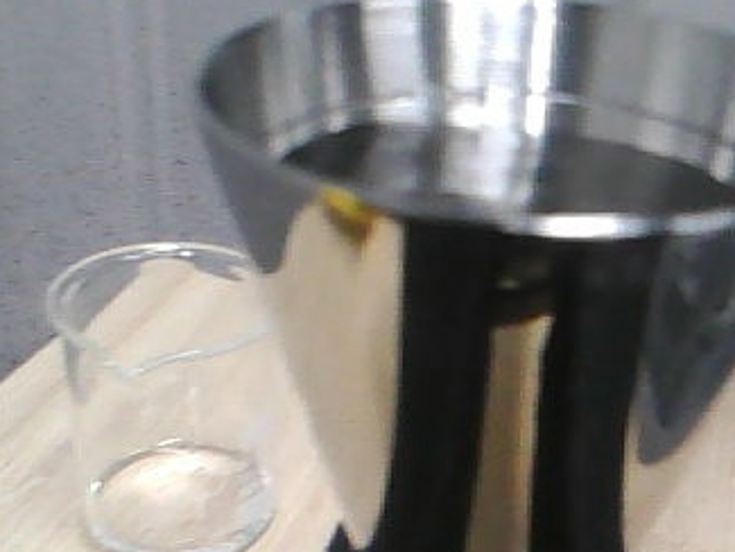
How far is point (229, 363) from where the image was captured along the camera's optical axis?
0.33m

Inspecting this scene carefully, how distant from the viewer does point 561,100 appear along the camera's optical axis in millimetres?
108

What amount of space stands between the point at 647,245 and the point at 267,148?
0.04 meters

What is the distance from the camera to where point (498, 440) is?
0.07 meters

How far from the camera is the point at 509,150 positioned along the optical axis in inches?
4.23

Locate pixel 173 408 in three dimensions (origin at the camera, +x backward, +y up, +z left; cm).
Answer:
(-31.2, -3.6, 5.3)

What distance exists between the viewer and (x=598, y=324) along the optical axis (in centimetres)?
6.3

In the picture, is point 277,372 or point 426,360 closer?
point 426,360

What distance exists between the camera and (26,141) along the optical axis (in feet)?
1.72

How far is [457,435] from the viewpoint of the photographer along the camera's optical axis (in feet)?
0.23

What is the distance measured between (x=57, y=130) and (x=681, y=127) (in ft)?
1.55

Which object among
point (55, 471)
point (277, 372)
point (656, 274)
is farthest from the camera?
point (277, 372)

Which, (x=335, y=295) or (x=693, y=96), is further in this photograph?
(x=693, y=96)

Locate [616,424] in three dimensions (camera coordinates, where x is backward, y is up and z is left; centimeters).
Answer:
(-6.9, -0.9, -1.6)

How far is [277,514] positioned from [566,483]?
0.21 metres

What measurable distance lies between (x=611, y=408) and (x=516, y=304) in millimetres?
11

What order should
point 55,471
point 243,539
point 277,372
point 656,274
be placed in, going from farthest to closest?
point 277,372 → point 55,471 → point 243,539 → point 656,274

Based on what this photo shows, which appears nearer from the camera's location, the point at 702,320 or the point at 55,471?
the point at 702,320

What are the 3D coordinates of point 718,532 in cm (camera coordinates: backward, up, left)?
(-27.3, -6.5, -8.8)

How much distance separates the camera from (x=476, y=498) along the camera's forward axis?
0.07 metres

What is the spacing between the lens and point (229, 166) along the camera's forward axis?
0.07m
